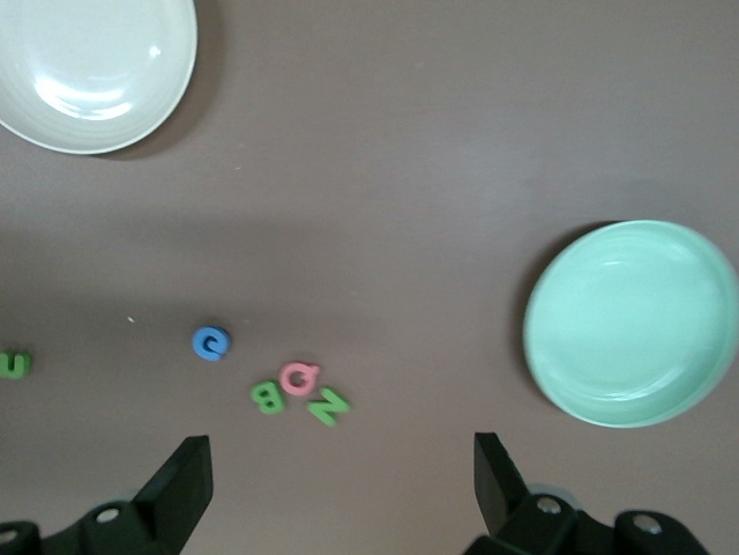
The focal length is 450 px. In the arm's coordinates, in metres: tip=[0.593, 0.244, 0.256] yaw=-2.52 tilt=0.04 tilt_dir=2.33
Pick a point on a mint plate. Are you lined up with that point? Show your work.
Mint plate: at (628, 325)
Where the gripper would land: (356, 299)
Gap right in the image ~ 0.265 m
Gap up in the image ~ -0.029 m
Image right, in the arm's axes = (cos(yaw), sin(yaw)) = (cos(-2.52), sin(-2.52)) = (-0.813, -0.582)
Image up, in the arm's axes = (-sin(yaw), cos(yaw)) = (0.582, -0.813)
Move = gap right * image right + gap up * image up = 0.265 * (-0.813, -0.582) + (-0.029) * (0.582, -0.813) = (-0.232, -0.131) m
Target = tip + move = (0.593, 0.244) + (-0.232, -0.131) = (0.361, 0.113) m
Length of the move = sqrt((-0.232)**2 + (-0.131)**2) = 0.266 m
Lined up (within 0.02 m)? 0.266 >= 0.02, so no
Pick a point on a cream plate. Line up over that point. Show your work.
Cream plate: at (92, 69)
Where the gripper would land: (356, 299)
Gap right in the image ~ -0.220 m
Gap up in the image ~ 0.204 m
Image right, in the arm's axes = (cos(yaw), sin(yaw)) = (cos(-2.52), sin(-2.52)) = (-0.813, -0.582)
Image up, in the arm's axes = (-sin(yaw), cos(yaw)) = (0.582, -0.813)
Move = gap right * image right + gap up * image up = -0.220 * (-0.813, -0.582) + 0.204 * (0.582, -0.813) = (0.298, -0.038) m
Target = tip + move = (0.593, 0.244) + (0.298, -0.038) = (0.891, 0.206) m
Length of the move = sqrt(0.298**2 + (-0.038)**2) = 0.300 m
Lined up already (within 0.02 m)? 0.300 >= 0.02, so no
